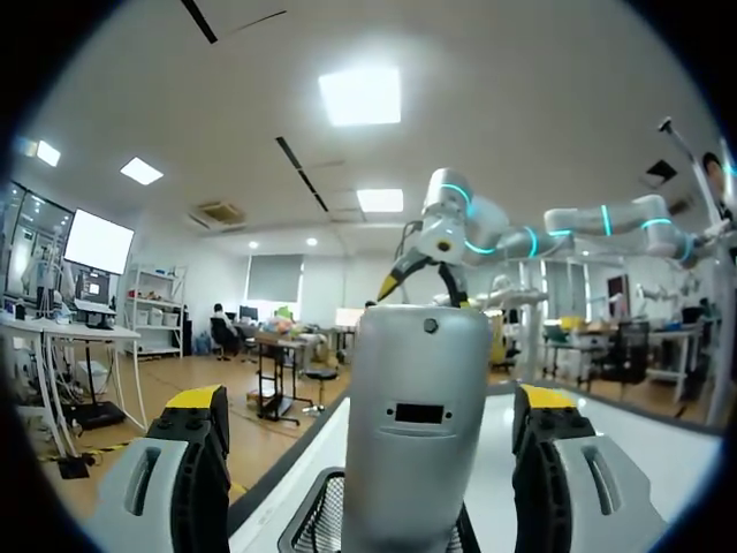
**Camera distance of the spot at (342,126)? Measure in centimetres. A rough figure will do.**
187

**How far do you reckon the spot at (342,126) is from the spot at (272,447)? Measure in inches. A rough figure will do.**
107

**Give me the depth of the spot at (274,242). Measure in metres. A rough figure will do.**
4.61

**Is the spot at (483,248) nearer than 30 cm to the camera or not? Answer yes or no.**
no

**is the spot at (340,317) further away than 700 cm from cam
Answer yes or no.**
no

